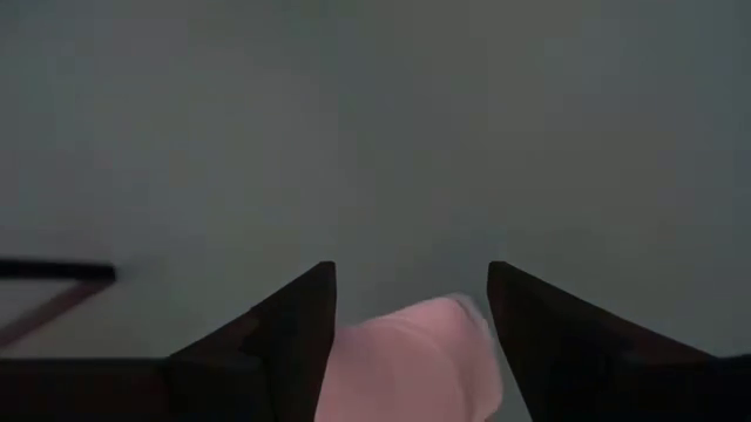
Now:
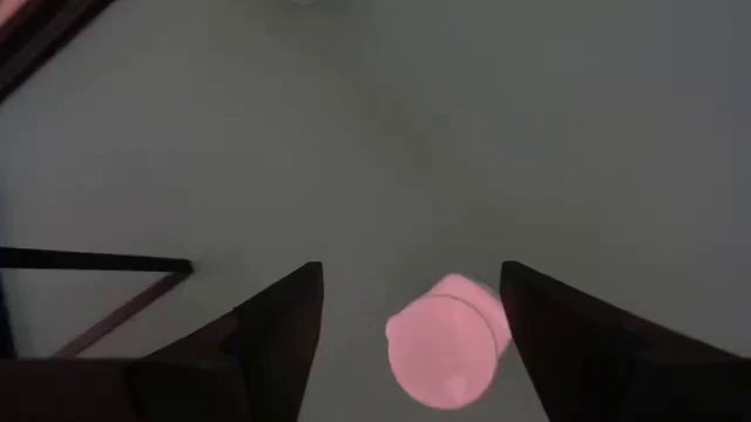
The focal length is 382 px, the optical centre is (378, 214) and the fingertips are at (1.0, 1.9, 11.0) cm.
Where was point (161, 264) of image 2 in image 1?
[76, 271]
